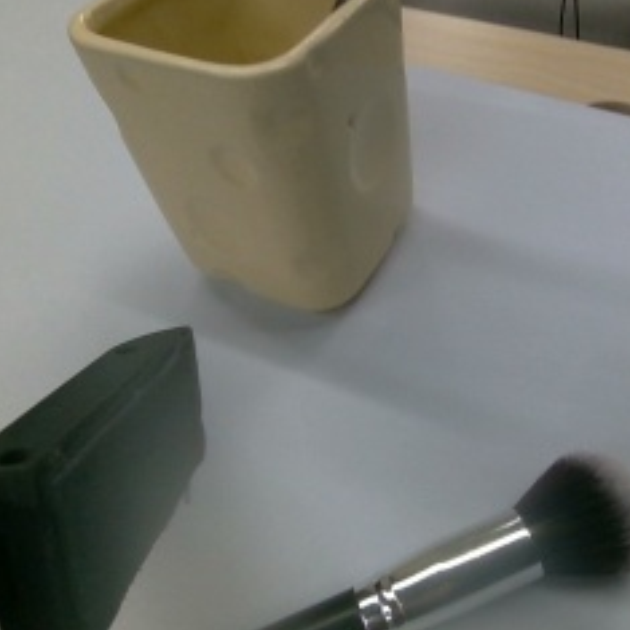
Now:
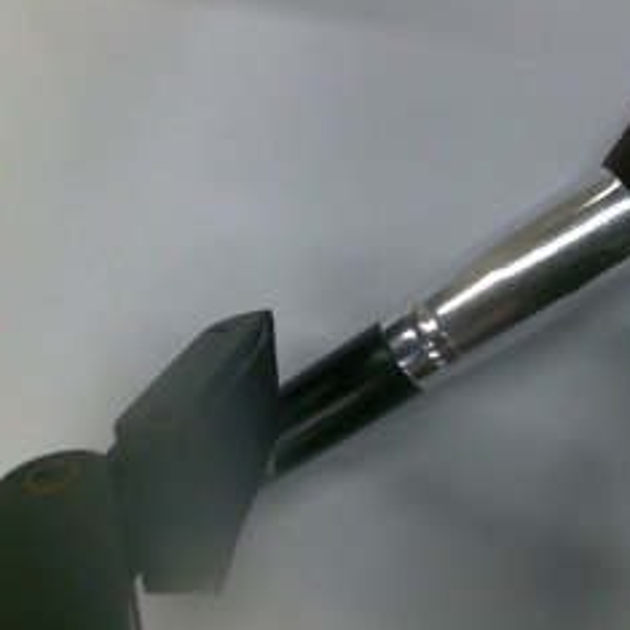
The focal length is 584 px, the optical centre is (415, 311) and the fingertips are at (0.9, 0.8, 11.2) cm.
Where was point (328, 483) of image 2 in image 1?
out of view
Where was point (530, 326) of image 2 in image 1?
[457, 610]
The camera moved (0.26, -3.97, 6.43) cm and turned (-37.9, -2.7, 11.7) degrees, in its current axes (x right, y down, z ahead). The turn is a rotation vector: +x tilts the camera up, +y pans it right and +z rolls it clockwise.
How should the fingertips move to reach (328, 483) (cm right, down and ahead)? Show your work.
Same point in image 1: out of view, so can't triangulate
Depth by eye: about 13.2 cm
Right of the camera = (x - centre x) * depth / focal length = (328 - 415) * 13.2 / 584 = -2.0 cm
Down from the camera = (y - centre y) * depth / focal length = (483 - 311) * 13.2 / 584 = 3.9 cm
From the fingertips = (right, down, depth) - fingertips = (-2.0, 3.9, 13.2) - (0.9, 0.8, 11.2) = (-2.9, 3.1, 2.0) cm
Between the fingers? no
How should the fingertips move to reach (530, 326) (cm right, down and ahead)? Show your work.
Same point in image 1: (457, 610)
Lens distortion: small
Without the rotation = (457, 610) rotated by (37.9, 2.7, -11.7) degrees = (497, 186)
Disparity in y = 186 - 326 = -140 px
Pixels from centre = 186 - 311 = -125 px
Depth = (focal length * move down - pixels from centre * move ahead) / disparity = (584 * (-3.97) - (-125) * 6.43) / (-140) = (-2318.48 - (-803.75)) / (-140) = -1514.73 / (-140) = 10.8 cm
Right of the camera = (x - centre x) * depth / focal length = (530 - 415) * 10.8 / 584 = 2.1 cm
Down from the camera = (y - centre y) * depth / focal length = (326 - 311) * 10.8 / 584 = 0.3 cm
From the fingertips = (right, down, depth) - fingertips = (2.1, 0.3, 10.8) - (0.9, 0.8, 11.2) = (1.2, -0.5, -0.4) cm
Between the fingers? yes
